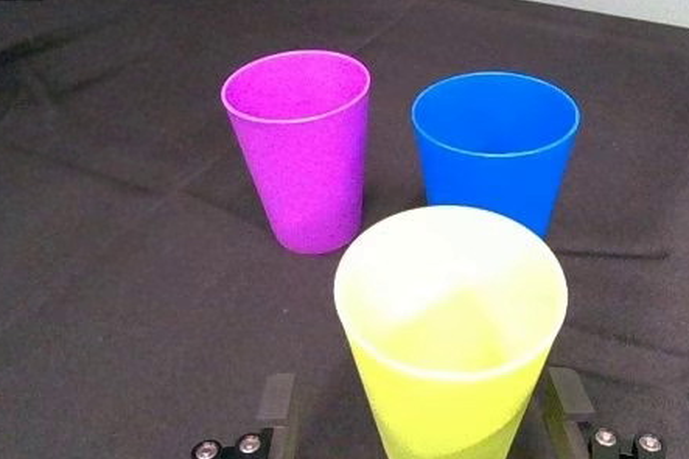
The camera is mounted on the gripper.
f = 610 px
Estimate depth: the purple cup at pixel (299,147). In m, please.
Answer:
0.247 meters, roughly.
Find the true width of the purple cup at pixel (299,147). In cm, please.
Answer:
Just about 5.4 centimeters.
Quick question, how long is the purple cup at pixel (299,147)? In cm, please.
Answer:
That's around 9.5 centimeters.
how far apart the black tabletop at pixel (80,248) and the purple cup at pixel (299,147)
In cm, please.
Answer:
It's about 14.4 centimeters.
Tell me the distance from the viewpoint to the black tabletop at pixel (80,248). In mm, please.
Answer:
Roughly 310 millimeters.
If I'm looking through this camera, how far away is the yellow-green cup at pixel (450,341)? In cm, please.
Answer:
Around 20.9 centimeters.
